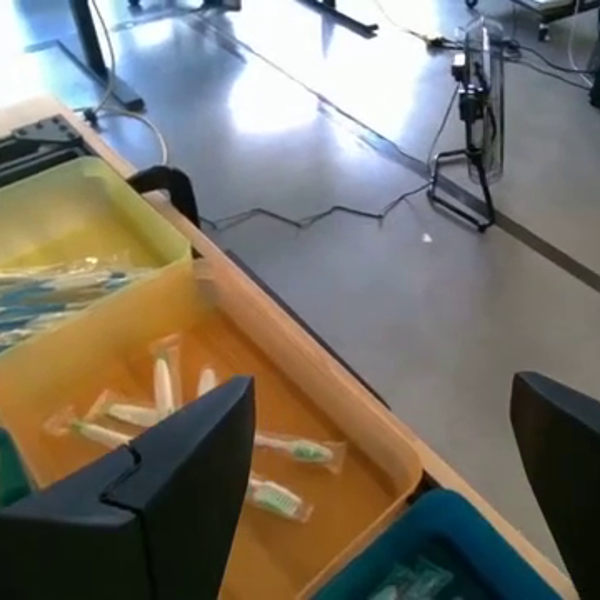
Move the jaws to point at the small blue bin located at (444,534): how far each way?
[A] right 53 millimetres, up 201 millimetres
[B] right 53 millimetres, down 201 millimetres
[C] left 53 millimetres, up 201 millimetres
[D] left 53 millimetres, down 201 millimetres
B
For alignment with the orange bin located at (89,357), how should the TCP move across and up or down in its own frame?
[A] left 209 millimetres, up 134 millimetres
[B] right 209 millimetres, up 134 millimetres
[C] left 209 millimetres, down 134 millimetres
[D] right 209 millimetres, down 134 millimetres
C
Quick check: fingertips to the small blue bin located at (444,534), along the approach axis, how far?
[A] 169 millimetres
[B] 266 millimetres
A
